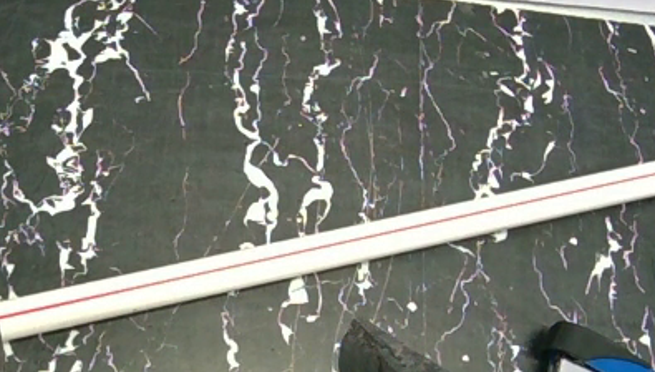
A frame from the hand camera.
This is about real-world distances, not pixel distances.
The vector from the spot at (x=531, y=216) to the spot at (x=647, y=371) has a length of 0.123m.
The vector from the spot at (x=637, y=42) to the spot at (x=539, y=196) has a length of 0.190m.
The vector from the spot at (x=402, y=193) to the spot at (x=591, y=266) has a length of 0.145m.
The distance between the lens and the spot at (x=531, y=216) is 0.540m.
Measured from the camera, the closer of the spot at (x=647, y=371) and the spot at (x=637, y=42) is the spot at (x=647, y=371).
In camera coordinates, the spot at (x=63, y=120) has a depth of 0.487m.
